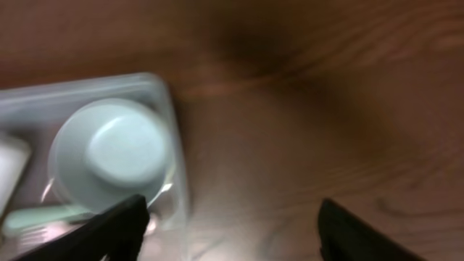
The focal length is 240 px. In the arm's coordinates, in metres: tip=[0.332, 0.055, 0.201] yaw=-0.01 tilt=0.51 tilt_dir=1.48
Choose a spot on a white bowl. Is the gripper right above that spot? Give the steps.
White bowl: at (110, 156)
Going straight down, the gripper lands at: (223, 169)
Gap right in the picture ≈ -0.135 m
Gap up in the picture ≈ 0.018 m
Picture right, in the arm's axes = (cos(yaw), sin(yaw)) = (cos(-0.01), sin(-0.01)) = (1.000, -0.010)
Picture up, in the arm's axes = (-sin(yaw), cos(yaw)) = (0.010, 1.000)
Move = gap right × picture right + gap up × picture up = -0.135 × (1.000, -0.010) + 0.018 × (0.010, 1.000) = (-0.135, 0.019) m
Target = tip + move = (0.332, 0.055) + (-0.135, 0.019) = (0.197, 0.074) m
Distance to move = √((-0.135)² + 0.019²) = 0.136 m
Lined up (within 0.02 m)? 0.136 ≥ 0.02, so no
